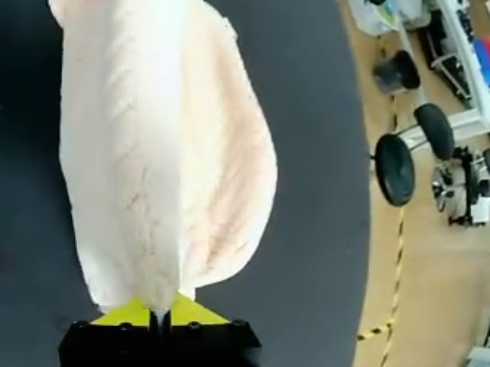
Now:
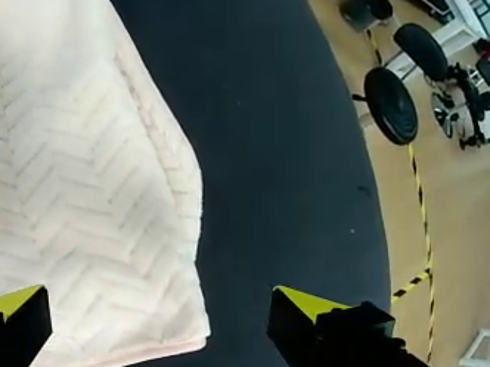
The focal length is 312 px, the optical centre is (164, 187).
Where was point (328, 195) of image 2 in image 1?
[341, 225]
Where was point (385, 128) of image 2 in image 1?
[384, 188]
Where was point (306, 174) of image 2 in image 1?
[331, 208]
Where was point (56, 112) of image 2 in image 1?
[207, 126]
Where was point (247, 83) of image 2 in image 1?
[309, 136]
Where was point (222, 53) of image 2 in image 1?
[298, 110]
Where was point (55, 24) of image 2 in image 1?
[209, 58]
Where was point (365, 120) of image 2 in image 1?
[371, 175]
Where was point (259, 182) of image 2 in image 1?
[303, 205]
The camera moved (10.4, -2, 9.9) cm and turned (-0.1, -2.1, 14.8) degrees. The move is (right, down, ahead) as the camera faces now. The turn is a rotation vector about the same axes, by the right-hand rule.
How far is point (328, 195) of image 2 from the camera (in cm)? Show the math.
In image 1: (341, 225)
Lens distortion: too large to triangulate
Depth ~ 25.9 cm
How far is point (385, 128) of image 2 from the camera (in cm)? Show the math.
In image 1: (384, 188)
Lens distortion: too large to triangulate
Depth ~ 79.9 cm
